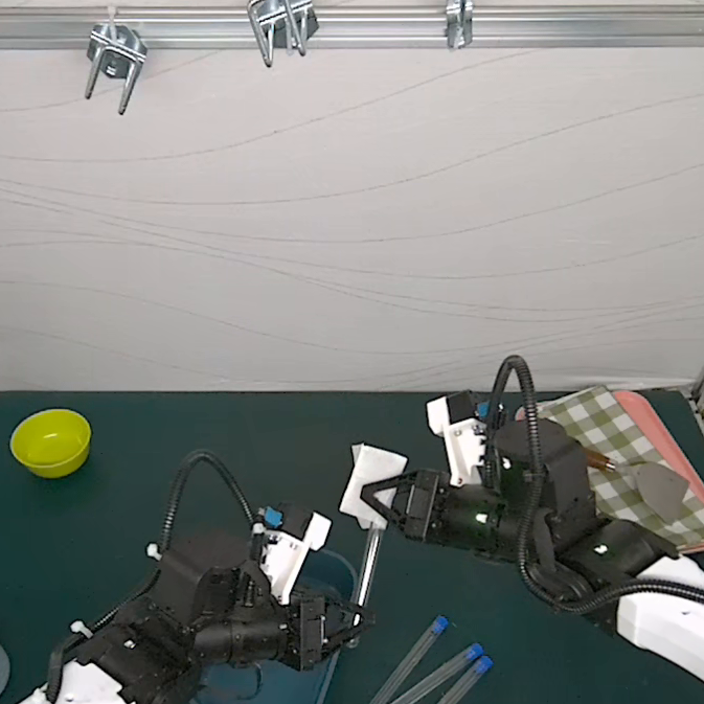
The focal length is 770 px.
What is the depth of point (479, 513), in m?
0.676
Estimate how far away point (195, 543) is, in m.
0.627
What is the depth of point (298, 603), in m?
0.670
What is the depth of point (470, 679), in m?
0.915
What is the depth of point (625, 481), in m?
1.120
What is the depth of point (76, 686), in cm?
55.7
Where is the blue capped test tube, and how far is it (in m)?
(441, 626), 0.968 m
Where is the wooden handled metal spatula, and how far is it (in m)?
(665, 486), 1.104 m
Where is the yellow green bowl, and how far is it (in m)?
(50, 444), 1.139 m
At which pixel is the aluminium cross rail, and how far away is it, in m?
(121, 31), 0.789 m
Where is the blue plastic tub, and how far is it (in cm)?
(266, 703), 90.2 cm
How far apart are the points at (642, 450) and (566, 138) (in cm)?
47.5
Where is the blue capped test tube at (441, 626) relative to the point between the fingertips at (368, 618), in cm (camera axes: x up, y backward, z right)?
-5.2, -21.3, 10.7
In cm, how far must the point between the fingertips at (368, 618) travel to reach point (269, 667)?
11.6
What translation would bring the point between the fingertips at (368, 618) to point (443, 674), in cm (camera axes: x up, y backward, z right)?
-9.9, -16.0, 10.0
